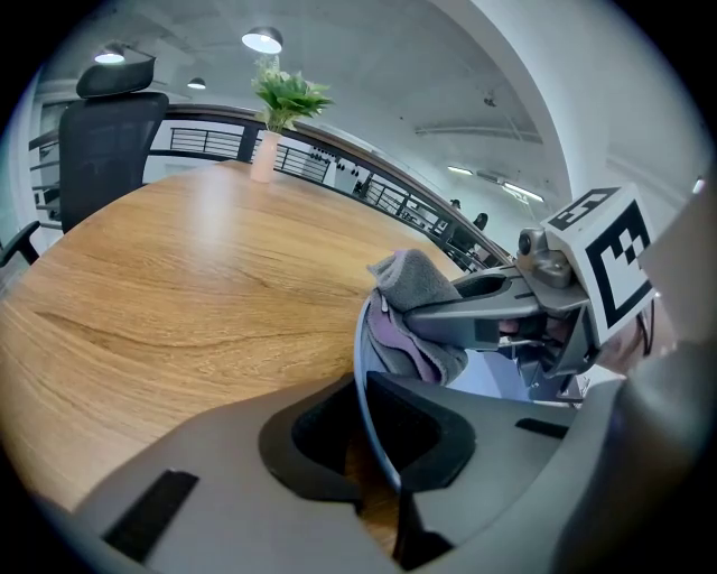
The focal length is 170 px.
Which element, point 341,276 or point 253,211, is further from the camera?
point 253,211

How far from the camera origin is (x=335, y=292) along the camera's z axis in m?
0.178

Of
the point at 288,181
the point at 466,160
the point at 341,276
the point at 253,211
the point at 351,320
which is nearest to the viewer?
the point at 351,320

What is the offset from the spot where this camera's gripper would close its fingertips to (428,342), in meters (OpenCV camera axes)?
(0.050, -0.009, 0.019)

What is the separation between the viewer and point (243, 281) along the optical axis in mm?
131

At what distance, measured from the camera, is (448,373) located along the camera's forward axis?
120 millimetres

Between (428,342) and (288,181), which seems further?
(288,181)

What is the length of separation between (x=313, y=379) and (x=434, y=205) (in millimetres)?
1101

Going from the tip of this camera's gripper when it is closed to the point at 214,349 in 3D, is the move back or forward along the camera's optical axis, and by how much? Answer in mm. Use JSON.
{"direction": "back", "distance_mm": 27}

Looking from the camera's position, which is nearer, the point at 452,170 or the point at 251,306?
the point at 251,306

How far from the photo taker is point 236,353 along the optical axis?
8.9 cm

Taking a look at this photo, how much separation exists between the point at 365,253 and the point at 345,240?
0.044 m

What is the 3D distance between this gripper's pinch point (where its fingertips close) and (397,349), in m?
0.032

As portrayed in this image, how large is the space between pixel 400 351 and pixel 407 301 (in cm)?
4.1

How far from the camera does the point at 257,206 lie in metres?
0.248

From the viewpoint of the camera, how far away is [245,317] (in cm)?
10.9

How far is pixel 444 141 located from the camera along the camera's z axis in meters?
3.656

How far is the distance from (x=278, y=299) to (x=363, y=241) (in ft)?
0.780

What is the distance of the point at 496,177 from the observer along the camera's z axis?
131.12 inches

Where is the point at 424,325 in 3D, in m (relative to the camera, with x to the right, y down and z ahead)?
(0.051, 0.029, 0.124)

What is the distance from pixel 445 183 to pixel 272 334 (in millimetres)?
6821

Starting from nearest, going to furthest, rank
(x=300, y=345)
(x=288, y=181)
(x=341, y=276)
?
(x=300, y=345) < (x=341, y=276) < (x=288, y=181)

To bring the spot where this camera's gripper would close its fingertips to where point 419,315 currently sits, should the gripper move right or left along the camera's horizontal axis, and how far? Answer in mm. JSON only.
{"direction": "right", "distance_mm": 40}

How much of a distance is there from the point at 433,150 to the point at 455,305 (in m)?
6.584

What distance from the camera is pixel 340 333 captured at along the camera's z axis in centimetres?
13.9

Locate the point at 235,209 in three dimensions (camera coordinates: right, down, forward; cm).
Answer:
(-18.8, -12.3, 21.4)

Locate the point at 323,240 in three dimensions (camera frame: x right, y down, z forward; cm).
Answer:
(-5.4, -7.6, 25.7)
